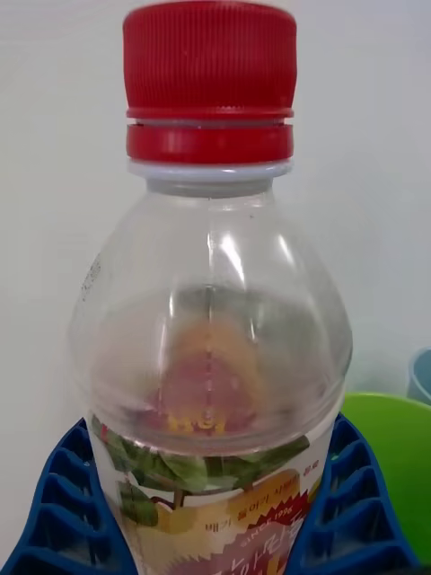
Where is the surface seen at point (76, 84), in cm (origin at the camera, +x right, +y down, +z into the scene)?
(-10.4, -15.5, 26.6)

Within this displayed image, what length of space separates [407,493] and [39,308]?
1.238ft

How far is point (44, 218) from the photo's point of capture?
278 mm

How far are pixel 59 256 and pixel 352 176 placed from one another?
27.8cm

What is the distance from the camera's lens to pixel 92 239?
28.9 cm

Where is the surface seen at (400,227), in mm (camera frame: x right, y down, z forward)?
(200, -67, 378)

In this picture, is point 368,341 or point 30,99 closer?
point 30,99

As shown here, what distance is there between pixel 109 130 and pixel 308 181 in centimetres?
18.1

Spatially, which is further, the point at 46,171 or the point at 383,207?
the point at 383,207

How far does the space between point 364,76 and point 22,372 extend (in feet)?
1.321

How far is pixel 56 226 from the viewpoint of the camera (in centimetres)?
28.1

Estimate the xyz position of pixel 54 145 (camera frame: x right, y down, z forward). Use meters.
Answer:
(-0.123, -0.111, 0.270)

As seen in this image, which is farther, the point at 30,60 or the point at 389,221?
the point at 389,221

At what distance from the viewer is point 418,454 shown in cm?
32.6

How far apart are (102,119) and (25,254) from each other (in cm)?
12.4

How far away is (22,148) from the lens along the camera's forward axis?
0.880 feet

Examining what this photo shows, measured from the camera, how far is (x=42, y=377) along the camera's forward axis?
30.4 centimetres

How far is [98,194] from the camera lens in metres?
0.283

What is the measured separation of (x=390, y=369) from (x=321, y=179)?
0.240m

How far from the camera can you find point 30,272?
0.940 ft

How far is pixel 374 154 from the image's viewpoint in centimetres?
34.3
